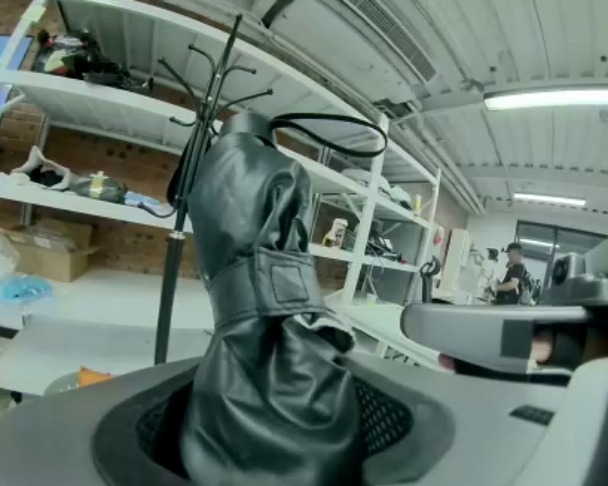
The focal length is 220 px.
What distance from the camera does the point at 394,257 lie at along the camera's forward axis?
174.9cm

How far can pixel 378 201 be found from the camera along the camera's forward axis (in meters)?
1.49

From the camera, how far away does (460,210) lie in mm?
4507

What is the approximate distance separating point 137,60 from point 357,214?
1.66 meters

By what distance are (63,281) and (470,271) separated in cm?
595.7

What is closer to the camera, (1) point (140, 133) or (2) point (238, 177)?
(2) point (238, 177)

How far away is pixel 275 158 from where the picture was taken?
11.2cm

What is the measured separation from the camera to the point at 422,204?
2224 millimetres

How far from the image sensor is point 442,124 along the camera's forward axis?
99.77 inches

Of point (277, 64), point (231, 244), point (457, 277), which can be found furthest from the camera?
point (457, 277)

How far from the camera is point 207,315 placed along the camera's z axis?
0.95 m

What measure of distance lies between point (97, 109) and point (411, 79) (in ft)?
7.46

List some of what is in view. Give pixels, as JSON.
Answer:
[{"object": "folded black umbrella", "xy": [266, 312]}]

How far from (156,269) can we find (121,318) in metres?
0.68

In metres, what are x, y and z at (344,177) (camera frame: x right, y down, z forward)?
(0.234, -0.373, 1.267)

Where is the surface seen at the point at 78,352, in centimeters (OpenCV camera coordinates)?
(-92.2, 46.9, 59.7)

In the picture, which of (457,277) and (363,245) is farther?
(457,277)

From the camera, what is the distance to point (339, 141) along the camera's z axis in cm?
172.1
